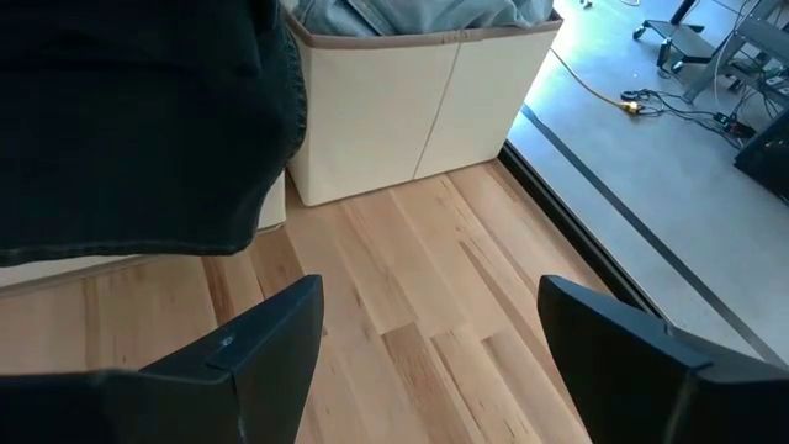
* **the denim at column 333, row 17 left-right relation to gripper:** Left
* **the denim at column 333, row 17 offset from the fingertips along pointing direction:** 26 centimeters
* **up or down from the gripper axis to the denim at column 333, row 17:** Up
